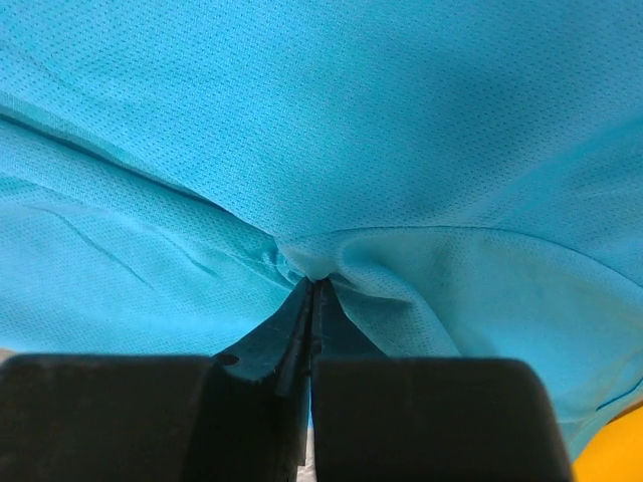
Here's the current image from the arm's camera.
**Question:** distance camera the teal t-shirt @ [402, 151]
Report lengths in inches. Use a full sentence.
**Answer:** The camera sees the teal t-shirt @ [402, 151] at a depth of 4.6 inches.

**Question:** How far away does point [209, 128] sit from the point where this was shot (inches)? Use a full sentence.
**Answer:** From the viewpoint of this photo, point [209, 128] is 4.5 inches away.

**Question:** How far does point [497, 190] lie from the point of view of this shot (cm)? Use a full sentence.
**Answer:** Point [497, 190] has a depth from the camera of 12.0 centimetres.

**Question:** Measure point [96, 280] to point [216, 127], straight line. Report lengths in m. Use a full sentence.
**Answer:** The straight-line distance between point [96, 280] and point [216, 127] is 0.094 metres.

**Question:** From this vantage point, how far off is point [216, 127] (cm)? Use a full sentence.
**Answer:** Point [216, 127] appears at a camera distance of 11.5 centimetres.

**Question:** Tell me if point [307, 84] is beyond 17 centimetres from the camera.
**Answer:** nope

